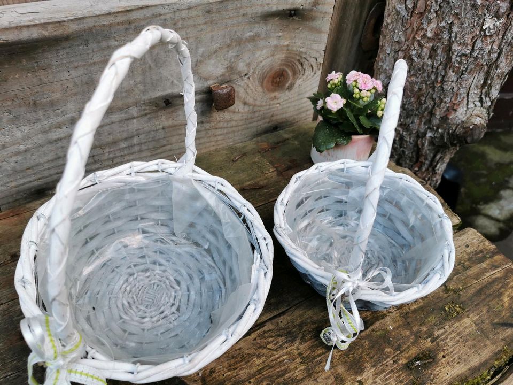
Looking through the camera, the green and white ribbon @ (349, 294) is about 51.4 cm away.
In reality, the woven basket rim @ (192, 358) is 22.7 cm wide.
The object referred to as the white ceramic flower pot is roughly 8.7 cm long.
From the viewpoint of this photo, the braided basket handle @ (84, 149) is 40.7 cm away.
